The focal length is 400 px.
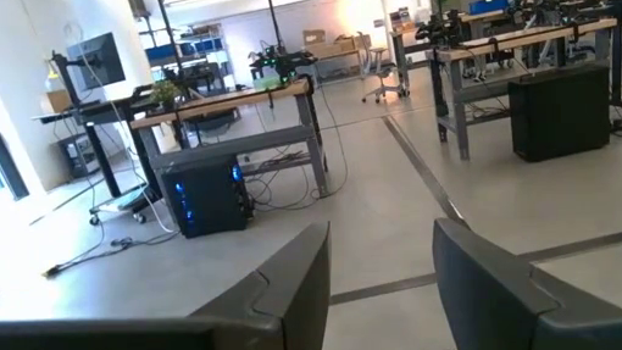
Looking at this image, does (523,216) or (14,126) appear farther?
(14,126)

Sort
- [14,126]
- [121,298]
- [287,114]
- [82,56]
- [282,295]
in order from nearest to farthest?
[282,295], [121,298], [82,56], [287,114], [14,126]

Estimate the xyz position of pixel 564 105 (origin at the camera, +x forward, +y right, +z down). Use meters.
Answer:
(2.761, 1.882, -0.517)

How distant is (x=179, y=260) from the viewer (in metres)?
2.639

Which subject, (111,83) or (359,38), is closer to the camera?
(111,83)

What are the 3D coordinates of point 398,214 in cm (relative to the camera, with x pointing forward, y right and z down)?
(250.3, 56.3, 24.9)

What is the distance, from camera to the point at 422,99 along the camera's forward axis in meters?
5.151

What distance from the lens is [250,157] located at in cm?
365.7

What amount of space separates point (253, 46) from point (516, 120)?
350.1 cm

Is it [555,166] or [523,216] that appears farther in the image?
[555,166]

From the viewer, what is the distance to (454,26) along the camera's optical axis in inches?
120.42

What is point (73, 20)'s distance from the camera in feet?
17.951

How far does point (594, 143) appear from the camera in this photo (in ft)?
9.257

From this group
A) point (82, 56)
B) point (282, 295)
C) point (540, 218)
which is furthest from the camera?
point (82, 56)

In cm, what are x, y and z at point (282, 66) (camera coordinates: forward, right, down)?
(320.0, -22.2, -87.3)

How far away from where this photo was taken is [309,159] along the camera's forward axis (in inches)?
138.86

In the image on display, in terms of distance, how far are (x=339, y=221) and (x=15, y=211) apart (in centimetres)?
399.9

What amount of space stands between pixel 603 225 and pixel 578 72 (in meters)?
1.427

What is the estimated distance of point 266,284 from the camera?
2.76 inches

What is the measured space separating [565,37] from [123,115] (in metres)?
3.418

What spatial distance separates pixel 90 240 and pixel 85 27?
124.73 inches

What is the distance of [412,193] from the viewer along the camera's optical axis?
274.8 centimetres

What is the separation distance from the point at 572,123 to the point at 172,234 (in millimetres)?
3114
